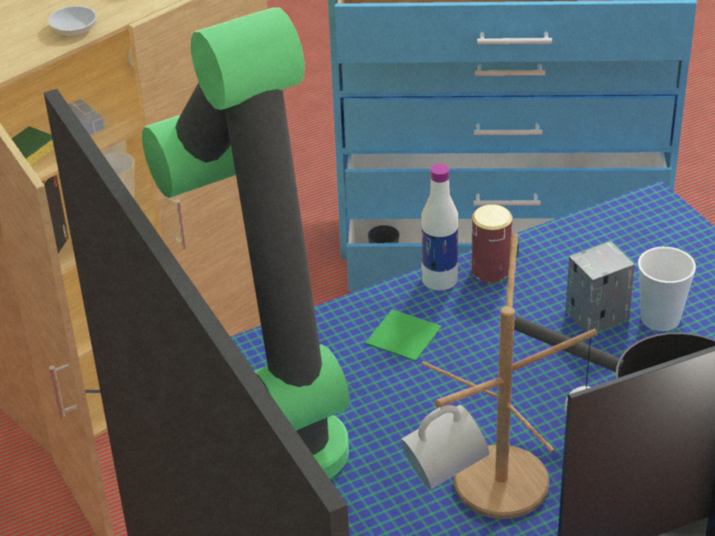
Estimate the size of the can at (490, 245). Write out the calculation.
Actual size ≈ 13.3 cm
Endpoints: (490, 282), (492, 205)
Size in the image = √((492 − 490)² + (282 − 205)²) = 77 px
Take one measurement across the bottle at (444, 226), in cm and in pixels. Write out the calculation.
Actual size ≈ 5.9 cm
Endpoints: (421, 226), (457, 226)
Size in the image = 457 − 421 = 36 px
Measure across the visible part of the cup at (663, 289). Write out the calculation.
Actual size ≈ 7.7 cm
Endpoints: (640, 289), (689, 289)
Size in the image = 689 − 640 = 49 px
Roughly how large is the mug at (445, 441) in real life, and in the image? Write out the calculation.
Actual size ≈ 10.2 cm
Endpoints: (410, 462), (476, 424)
Size in the image = √((476 − 410)² + (462 − 424)²) = 76 px
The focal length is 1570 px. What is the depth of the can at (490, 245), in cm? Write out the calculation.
Depth = focal length × actual size ÷ size in the image = 1570 × 13.3 ÷ 77 = 271.2 cm
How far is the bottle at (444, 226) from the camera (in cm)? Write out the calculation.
Depth = focal length × actual size ÷ size in the image = 1570 × 5.9 ÷ 36 = 257.3 cm
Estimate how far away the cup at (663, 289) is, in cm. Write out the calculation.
Depth = focal length × actual size ÷ size in the image = 1570 × 7.7 ÷ 49 = 246.7 cm
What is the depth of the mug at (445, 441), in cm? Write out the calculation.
Depth = focal length × actual size ÷ size in the image = 1570 × 10.2 ÷ 76 = 210.7 cm
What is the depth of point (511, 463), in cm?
231.7
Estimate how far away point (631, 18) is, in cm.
326.3
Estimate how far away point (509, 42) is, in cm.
326.9
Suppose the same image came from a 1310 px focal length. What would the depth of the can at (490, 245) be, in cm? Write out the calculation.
Depth = focal length × actual size ÷ size in the image = 1310 × 13.3 ÷ 77 = 226.3 cm
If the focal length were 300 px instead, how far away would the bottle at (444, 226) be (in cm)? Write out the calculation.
Depth = focal length × actual size ÷ size in the image = 300 × 5.9 ÷ 36 = 49.2 cm
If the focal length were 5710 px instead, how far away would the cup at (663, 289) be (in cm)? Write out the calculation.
Depth = focal length × actual size ÷ size in the image = 5710 × 7.7 ÷ 49 = 897.3 cm
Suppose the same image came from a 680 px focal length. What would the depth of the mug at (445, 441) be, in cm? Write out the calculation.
Depth = focal length × actual size ÷ size in the image = 680 × 10.2 ÷ 76 = 91.3 cm
